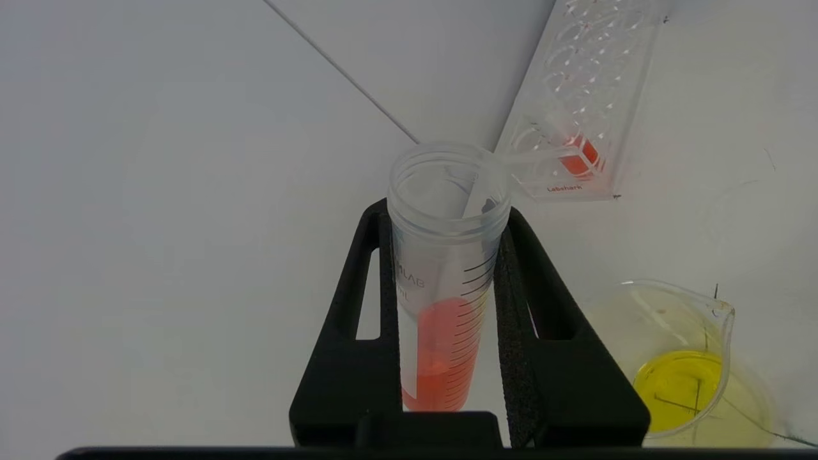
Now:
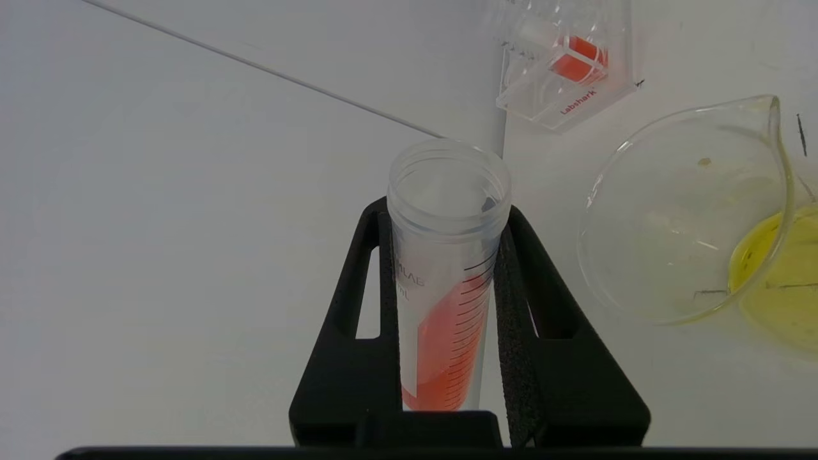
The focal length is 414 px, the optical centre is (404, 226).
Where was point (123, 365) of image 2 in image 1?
[76, 291]
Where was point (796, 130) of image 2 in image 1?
[711, 293]
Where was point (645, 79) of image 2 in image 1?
[622, 195]
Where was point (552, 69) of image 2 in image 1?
[560, 158]
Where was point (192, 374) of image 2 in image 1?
[145, 317]
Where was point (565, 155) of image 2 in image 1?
[533, 221]
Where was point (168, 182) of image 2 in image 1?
[171, 115]
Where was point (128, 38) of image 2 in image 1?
out of view
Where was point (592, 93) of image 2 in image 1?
[578, 187]
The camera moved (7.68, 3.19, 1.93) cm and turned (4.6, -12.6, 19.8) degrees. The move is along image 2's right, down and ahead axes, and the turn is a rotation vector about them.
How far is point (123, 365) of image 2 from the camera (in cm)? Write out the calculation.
Match in image 1: (76, 291)
Lens distortion: small
Corrected for the turn = (76, 291) rotated by (-4.6, 12.6, -19.8) degrees = (237, 397)
Parallax in x = 237 − 123 = 114 px
Pixels from centre = 237 − 404 = -167 px
Depth = (focal length × move right − pixels from centre × move ahead) ÷ parallax = (414 × 7.68 − (-167) × 1.93) ÷ 114 = (3179.52 − (-322.31)) ÷ 114 = 3501.83 ÷ 114 = 30.7 cm
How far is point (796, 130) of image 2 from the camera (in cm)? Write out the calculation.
Match in image 1: (711, 293)
Lens distortion: small
Corrected for the turn = (711, 293) rotated by (-4.6, 12.6, -19.8) degrees = (897, 194)
Parallax in x = 897 − 796 = 101 px
Pixels from centre = 897 − 404 = 493 px
Depth = (focal length × move right − pixels from centre × move ahead) ÷ parallax = (414 × 7.68 − 493 × 1.93) ÷ 101 = (3179.52 − 951.49) ÷ 101 = 2228.03 ÷ 101 = 22.1 cm
